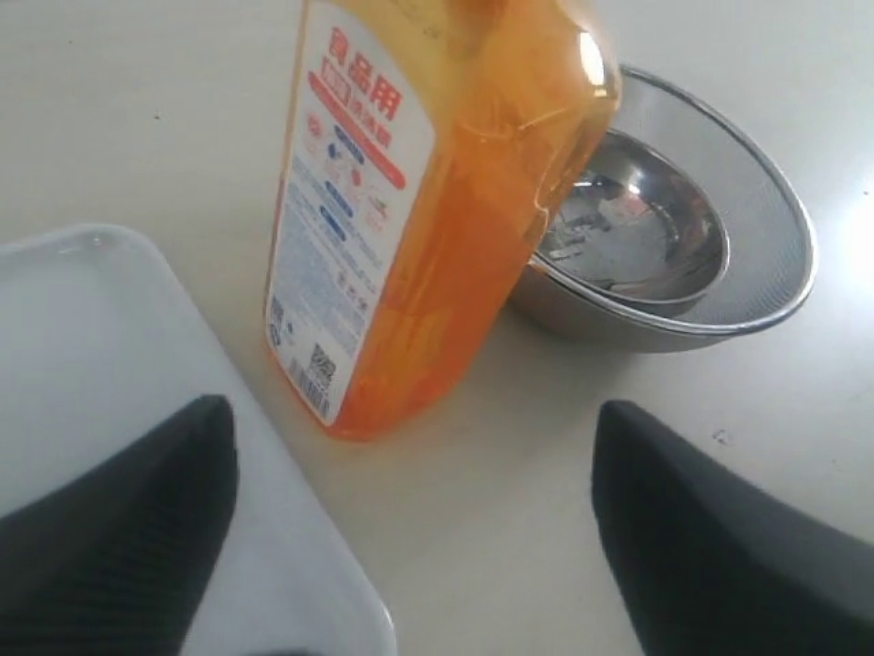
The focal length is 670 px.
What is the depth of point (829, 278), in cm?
49.1
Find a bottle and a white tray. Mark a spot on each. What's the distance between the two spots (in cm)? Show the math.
Bottle: pixel (447, 119), depth ≈ 17.9 cm
White tray: pixel (107, 347), depth ≈ 31.7 cm
Difference in the image plane ≈ 17.2 cm
Depth difference = 31.7 − 17.9 = 13.8 cm
Distance = √(difference in the image plane² + depth difference²) = √(17.2² + 13.8²) = 22.1 cm
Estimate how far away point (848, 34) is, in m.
0.803
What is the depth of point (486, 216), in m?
0.211
